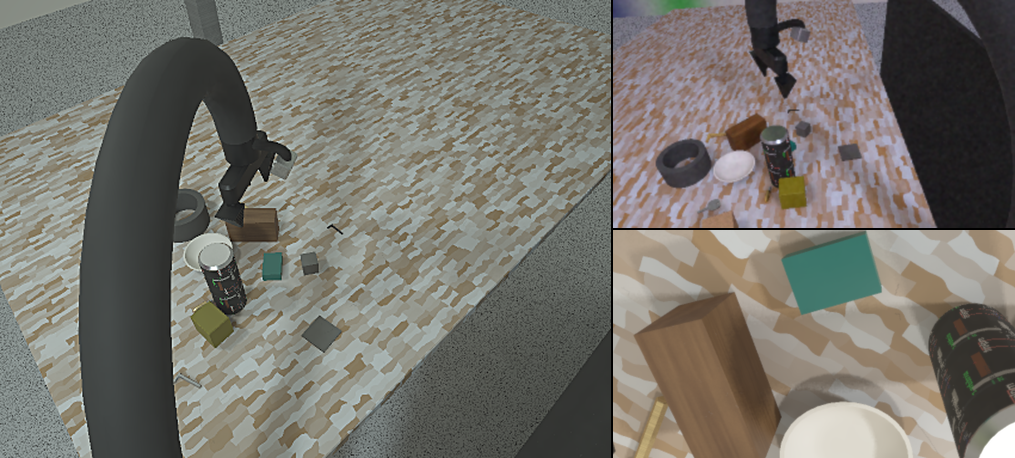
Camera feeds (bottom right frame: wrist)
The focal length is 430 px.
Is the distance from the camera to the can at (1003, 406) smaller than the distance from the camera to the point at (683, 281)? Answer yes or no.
Yes.
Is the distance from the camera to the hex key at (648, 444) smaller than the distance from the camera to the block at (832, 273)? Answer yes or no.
No.
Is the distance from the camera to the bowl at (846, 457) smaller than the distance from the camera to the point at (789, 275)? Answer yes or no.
No.
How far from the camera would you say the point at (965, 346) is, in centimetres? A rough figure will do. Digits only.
21
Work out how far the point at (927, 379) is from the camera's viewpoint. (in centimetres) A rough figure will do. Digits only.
28
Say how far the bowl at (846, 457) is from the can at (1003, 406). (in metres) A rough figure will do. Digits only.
0.18
